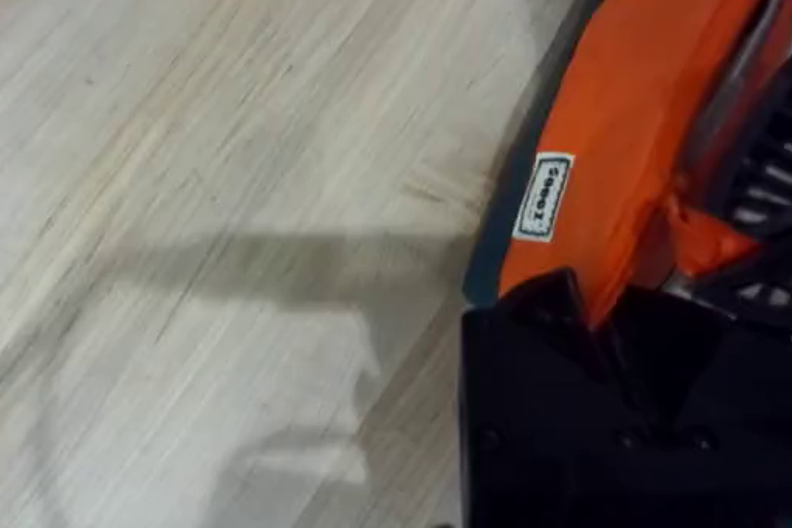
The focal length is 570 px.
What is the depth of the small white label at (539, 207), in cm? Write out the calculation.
True span ≈ 3.4 cm
Edges: (531, 239), (554, 152)
Apparent span = √((554 - 531)² + (239 - 152)²) = 90 px
Depth = focal length × true span / apparent span = 570 × 3.4 / 90 = 21.5 cm
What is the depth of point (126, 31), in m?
0.246
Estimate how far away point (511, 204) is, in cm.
26.6
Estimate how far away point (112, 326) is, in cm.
23.5
